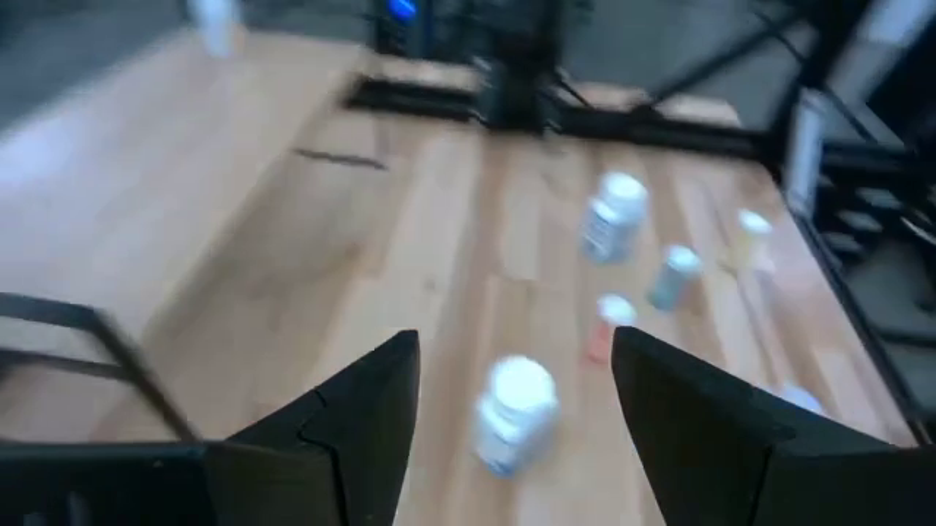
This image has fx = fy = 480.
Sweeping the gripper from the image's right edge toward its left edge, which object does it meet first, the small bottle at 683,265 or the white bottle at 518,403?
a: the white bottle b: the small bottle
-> b
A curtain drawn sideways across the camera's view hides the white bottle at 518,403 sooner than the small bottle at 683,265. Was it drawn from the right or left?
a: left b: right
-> a
